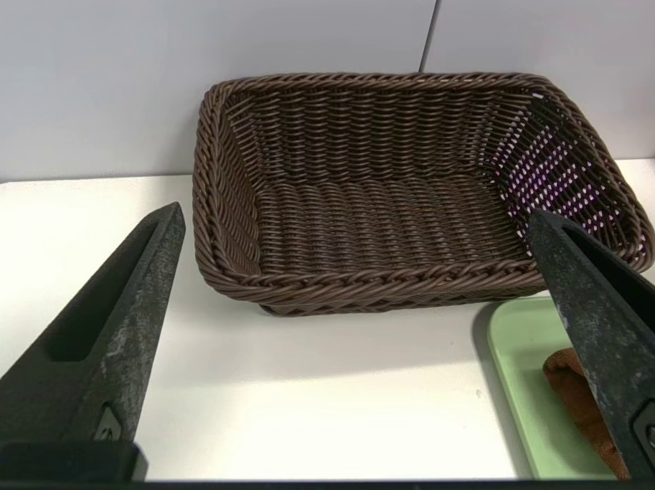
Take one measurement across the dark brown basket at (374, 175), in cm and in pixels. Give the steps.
True span ≈ 29.5 cm
Opposite edges: (194, 199), (623, 179)
Apparent span = √((623 - 194)² + (199 - 179)²) = 429 px
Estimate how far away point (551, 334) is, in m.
0.36
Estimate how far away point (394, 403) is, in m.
0.32
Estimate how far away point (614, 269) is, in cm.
9.4
